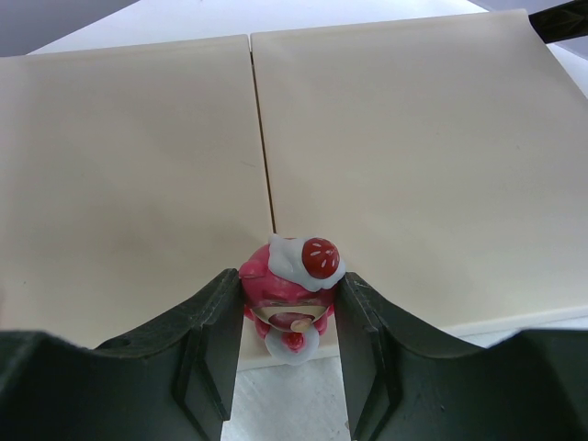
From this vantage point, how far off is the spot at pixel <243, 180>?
21.9 centimeters
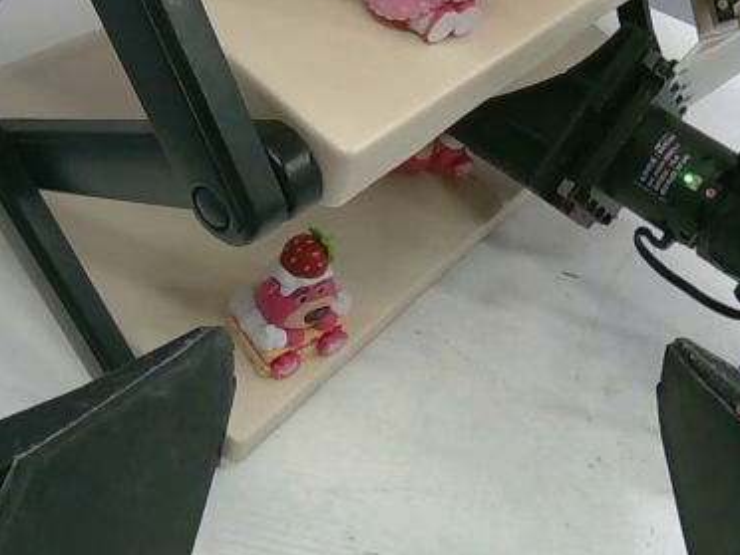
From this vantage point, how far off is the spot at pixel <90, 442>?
10.0 centimeters
